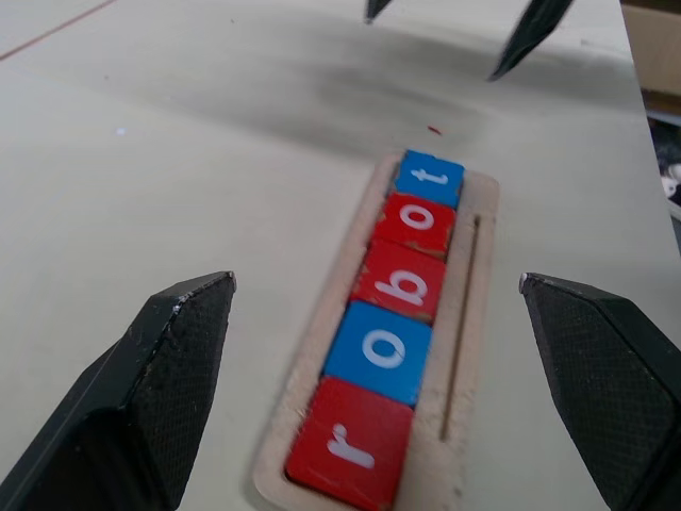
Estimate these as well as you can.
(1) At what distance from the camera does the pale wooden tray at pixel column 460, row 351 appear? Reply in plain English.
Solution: Maybe 14.9 cm.
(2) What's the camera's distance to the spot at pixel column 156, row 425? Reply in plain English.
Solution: I'd say 6.4 cm.
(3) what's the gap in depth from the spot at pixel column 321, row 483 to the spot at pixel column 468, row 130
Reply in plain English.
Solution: 12.9 cm more distance.
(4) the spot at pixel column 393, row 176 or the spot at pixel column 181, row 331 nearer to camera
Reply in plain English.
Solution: The spot at pixel column 181, row 331 is closer.
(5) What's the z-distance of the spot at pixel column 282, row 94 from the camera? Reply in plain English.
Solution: Looks like 24.5 cm.
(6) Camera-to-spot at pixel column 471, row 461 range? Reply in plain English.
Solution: Maybe 12.7 cm.
